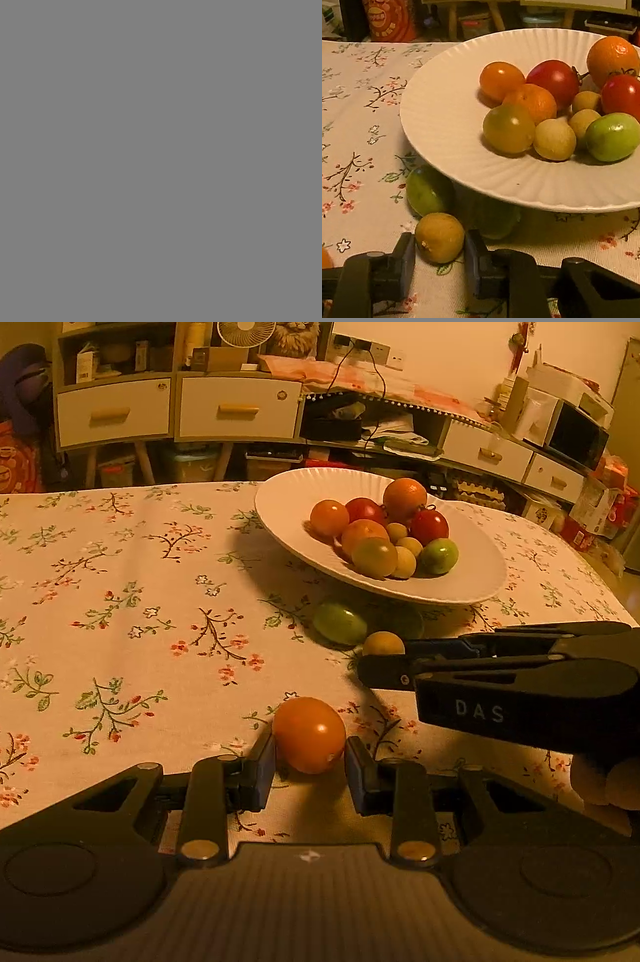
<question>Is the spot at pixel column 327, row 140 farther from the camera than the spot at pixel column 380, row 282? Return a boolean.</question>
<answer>true</answer>
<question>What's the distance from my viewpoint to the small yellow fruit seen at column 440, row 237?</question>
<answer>14.3 centimeters</answer>
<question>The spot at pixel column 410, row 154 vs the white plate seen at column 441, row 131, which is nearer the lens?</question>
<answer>the white plate seen at column 441, row 131</answer>
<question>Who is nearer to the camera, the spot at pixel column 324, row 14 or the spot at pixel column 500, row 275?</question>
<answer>the spot at pixel column 500, row 275</answer>
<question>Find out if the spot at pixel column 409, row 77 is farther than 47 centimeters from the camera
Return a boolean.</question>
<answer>false</answer>
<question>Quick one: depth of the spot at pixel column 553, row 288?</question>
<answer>9.5 centimeters</answer>
